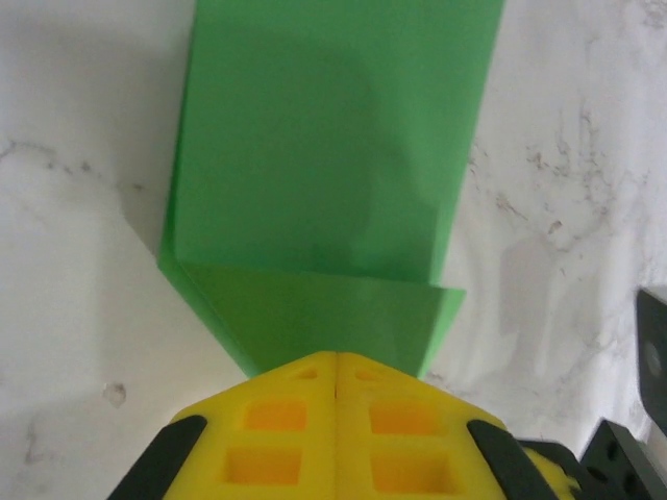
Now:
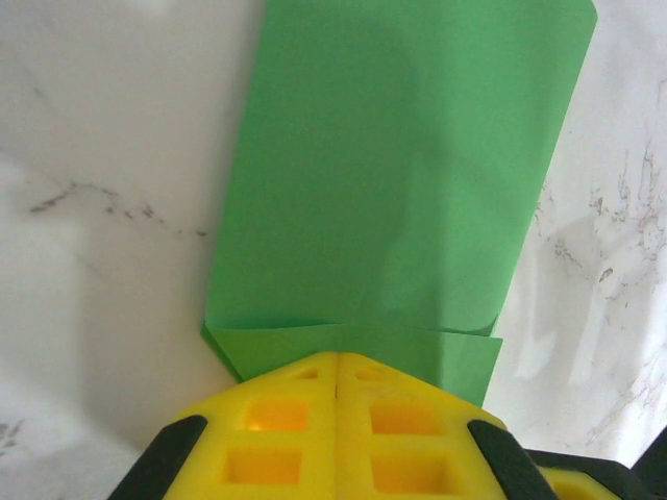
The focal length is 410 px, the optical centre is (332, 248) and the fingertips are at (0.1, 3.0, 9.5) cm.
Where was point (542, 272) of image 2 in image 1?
[485, 223]
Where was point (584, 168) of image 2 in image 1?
[516, 125]
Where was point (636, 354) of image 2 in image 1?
[598, 306]
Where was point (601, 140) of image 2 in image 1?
[531, 98]
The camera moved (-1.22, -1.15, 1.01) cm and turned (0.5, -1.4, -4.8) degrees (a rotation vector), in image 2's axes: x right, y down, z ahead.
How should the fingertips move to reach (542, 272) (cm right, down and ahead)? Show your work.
Same point in image 1: (485, 223)
Lens distortion: small
With the camera's turn undone = (485, 223) rotated by (-0.5, 1.4, 4.8) degrees = (498, 240)
Disparity in x = 498 − 542 = -44 px
Pixels from centre = 498 − 332 = 166 px
Depth = (focal length × move right − pixels from centre × move ahead) / disparity = (410 × (-1.22) − 166 × 1.01) / (-44) = (-500.2 − 167.66) / (-44) = -667.86 / (-44) = 15.2 cm
Right of the camera = (x − centre x) × depth / focal length = (542 − 332) × 15.2 / 410 = 7.8 cm
Down from the camera = (y − centre y) × depth / focal length = (272 − 248) × 15.2 / 410 = 0.9 cm
From the fingertips = (right, down, depth) − fingertips = (7.8, 0.9, 15.2) − (0.1, 3.0, 9.5) = (7.7, -2.1, 5.7) cm
Would the fingertips close on that exact spot? no
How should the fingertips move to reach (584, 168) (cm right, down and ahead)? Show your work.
Same point in image 1: (516, 125)
Lens distortion: small
With the camera's turn undone = (516, 125) rotated by (-0.5, 1.4, 4.8) degrees = (537, 144)
Disparity in x = 537 − 584 = -47 px
Pixels from centre = 537 − 332 = 205 px
Depth = (focal length × move right − pixels from centre × move ahead) / disparity = (410 × (-1.22) − 205 × 1.01) / (-47) = (-500.2 − 207.05) / (-47) = -707.25 / (-47) = 15.0 cm
Right of the camera = (x − centre x) × depth / focal length = (584 − 332) × 15.0 / 410 = 9.2 cm
Down from the camera = (y − centre y) × depth / focal length = (168 − 248) × 15.0 / 410 = -2.9 cm
From the fingertips = (right, down, depth) − fingertips = (9.2, -2.9, 15.0) − (0.1, 3.0, 9.5) = (9.1, -5.9, 5.5) cm
Would the fingertips close on that exact spot? no
